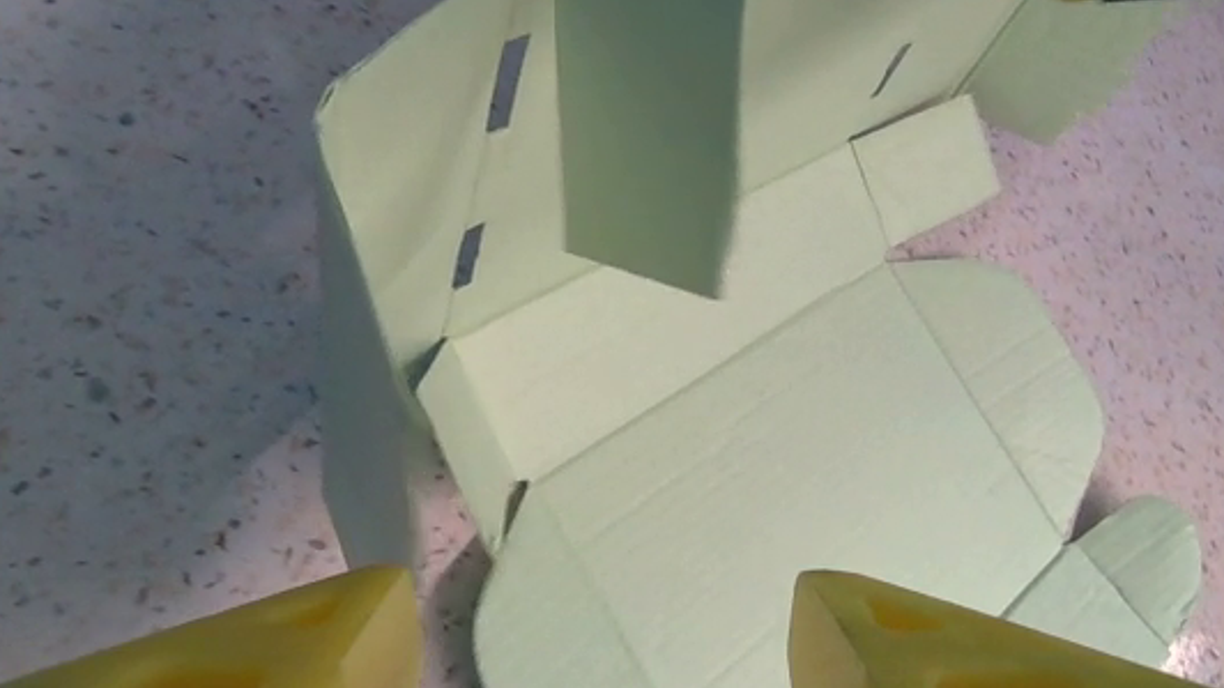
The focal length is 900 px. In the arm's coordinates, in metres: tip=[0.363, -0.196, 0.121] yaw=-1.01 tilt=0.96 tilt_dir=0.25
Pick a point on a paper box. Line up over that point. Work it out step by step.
Paper box: at (624, 185)
Where the gripper would land: (396, 649)
Error right in the picture ~ 0.006 m
Error up in the picture ~ 0.057 m
Picture right, in the arm's axes = (cos(yaw), sin(yaw)) = (cos(-1.01), sin(-1.01)) = (0.532, -0.847)
Picture up, in the arm's axes = (-sin(yaw), cos(yaw)) = (0.847, 0.532)
Move = error right * picture right + error up * picture up = 0.006 * (0.532, -0.847) + 0.057 * (0.847, 0.532) = (0.051, 0.025) m
Goal = tip + move = (0.363, -0.196) + (0.051, 0.025) = (0.414, -0.171) m
Distance to move = sqrt(0.051**2 + 0.025**2) = 0.057 m
Lined up before moving (within 0.02 m)? 0.057 >= 0.02, so no
